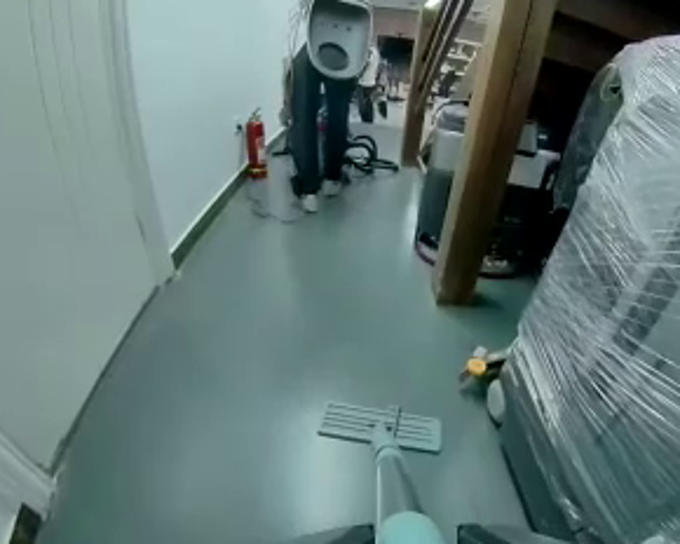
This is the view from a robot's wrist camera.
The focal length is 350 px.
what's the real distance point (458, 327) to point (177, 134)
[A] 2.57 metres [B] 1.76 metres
B
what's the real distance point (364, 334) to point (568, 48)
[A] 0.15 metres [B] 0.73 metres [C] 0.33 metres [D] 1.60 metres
D
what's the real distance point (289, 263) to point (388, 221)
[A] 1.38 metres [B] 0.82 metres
B
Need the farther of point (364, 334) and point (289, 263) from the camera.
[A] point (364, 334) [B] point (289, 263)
B
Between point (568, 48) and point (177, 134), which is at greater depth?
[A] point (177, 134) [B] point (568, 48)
A
